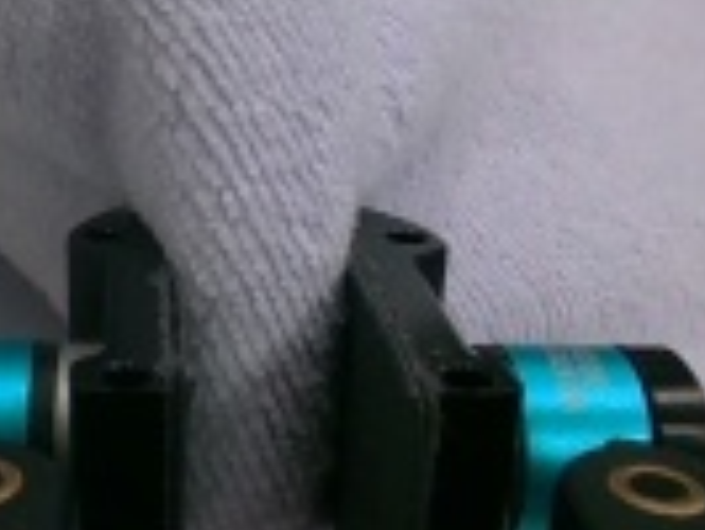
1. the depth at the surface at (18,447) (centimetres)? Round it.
About 7 centimetres.
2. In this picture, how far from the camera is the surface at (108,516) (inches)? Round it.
The surface at (108,516) sits about 3 inches away.
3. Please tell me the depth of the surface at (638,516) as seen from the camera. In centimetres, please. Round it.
The camera is 7 centimetres from the surface at (638,516).
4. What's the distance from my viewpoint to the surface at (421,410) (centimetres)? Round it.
It's about 8 centimetres away.
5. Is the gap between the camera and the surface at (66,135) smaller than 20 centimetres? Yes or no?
Yes
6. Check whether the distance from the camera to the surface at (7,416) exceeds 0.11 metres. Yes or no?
No
